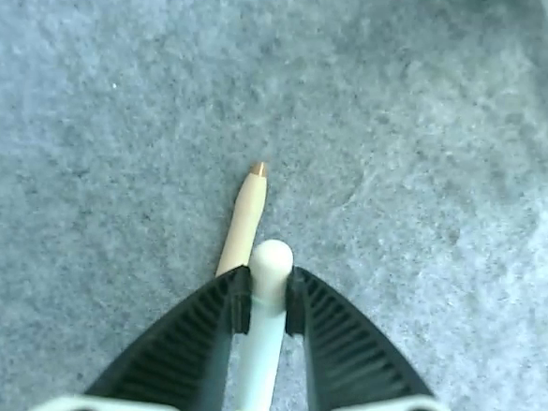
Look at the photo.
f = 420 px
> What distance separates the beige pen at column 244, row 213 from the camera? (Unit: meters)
0.160
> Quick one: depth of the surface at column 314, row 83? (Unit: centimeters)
16.5
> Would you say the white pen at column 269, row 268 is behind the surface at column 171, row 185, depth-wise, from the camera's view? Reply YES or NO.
NO
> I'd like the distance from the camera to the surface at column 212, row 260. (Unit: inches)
6.6
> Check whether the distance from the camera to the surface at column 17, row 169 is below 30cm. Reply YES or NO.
YES
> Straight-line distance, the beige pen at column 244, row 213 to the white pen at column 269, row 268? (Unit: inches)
1.5
